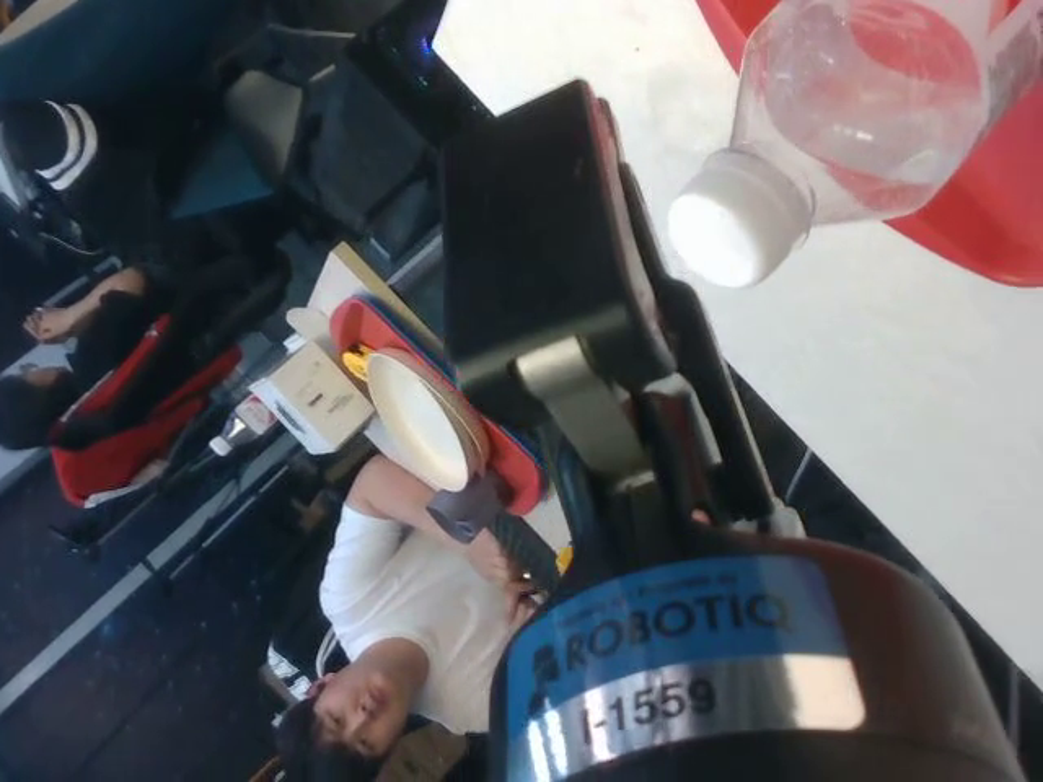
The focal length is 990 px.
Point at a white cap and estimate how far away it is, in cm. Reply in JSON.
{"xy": [727, 219], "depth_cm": 24.7}
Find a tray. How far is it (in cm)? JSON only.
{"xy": [994, 212], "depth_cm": 46.7}
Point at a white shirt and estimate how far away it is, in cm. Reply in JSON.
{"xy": [408, 603], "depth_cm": 194.9}
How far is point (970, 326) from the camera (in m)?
0.537
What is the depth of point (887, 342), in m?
0.591
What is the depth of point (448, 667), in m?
1.942
